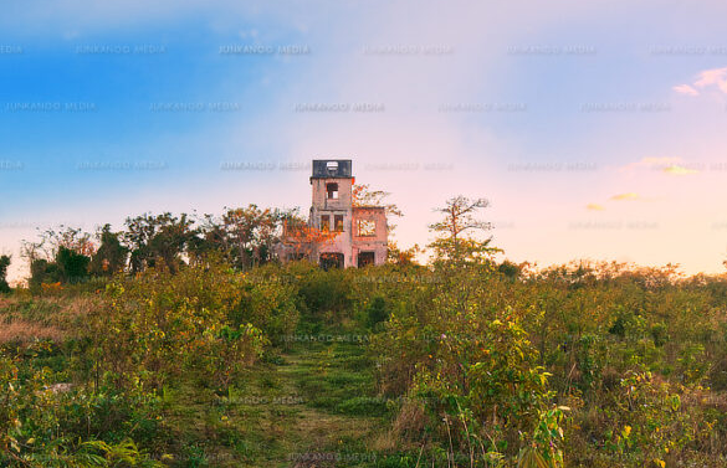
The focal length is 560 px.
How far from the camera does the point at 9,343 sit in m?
11.2

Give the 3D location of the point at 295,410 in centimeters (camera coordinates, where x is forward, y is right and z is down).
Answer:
(826, -103, 264)

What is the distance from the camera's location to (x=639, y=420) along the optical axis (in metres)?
5.29

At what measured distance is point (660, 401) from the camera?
5260mm

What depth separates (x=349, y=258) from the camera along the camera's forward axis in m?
38.4

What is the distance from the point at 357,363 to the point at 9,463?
8181 millimetres

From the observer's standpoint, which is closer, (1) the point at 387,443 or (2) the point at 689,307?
(1) the point at 387,443

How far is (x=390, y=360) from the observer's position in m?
9.47

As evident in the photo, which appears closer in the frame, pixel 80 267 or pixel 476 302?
pixel 476 302

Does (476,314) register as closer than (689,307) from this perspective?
Yes

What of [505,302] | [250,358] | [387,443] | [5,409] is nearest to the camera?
[5,409]

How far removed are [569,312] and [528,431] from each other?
5.79 meters

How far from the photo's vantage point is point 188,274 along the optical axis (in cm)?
1199

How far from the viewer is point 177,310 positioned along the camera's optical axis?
9.57m

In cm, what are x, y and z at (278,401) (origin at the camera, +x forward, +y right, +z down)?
(865, -133, 263)

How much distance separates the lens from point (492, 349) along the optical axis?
17.7 ft

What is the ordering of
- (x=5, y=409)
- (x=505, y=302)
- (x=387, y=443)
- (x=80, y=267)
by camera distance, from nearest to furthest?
(x=5, y=409)
(x=387, y=443)
(x=505, y=302)
(x=80, y=267)

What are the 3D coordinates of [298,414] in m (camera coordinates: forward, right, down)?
(8.07, -0.95, 2.63)

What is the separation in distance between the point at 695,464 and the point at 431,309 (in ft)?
14.2

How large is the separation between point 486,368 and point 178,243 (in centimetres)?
3364

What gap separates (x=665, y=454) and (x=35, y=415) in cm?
547

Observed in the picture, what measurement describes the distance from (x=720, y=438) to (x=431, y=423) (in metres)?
3.21

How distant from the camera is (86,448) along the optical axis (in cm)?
524
